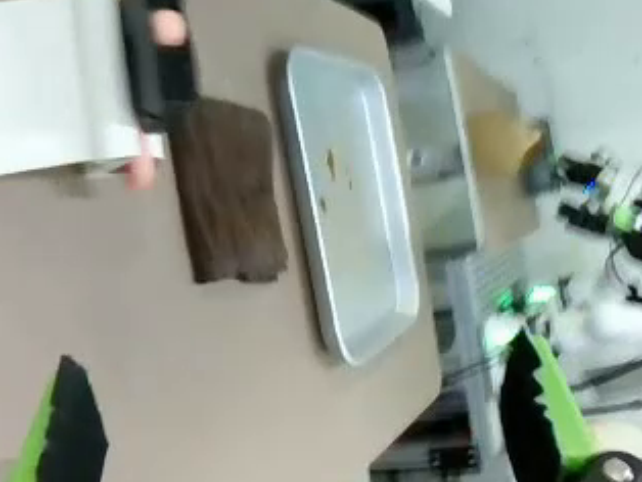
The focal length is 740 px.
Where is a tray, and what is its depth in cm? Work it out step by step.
Position in the image: (344, 162)
Edges: (323, 53), (379, 352)
Size in pixels = √((379 − 323)² + (352 − 53)²) = 304 px
Real size ≈ 36.7 cm
Depth = focal length × real size / size in pixels = 740 × 36.7 / 304 = 89.3 cm
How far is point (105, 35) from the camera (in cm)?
40.4
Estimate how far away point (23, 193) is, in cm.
44.9
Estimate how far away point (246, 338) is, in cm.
65.0
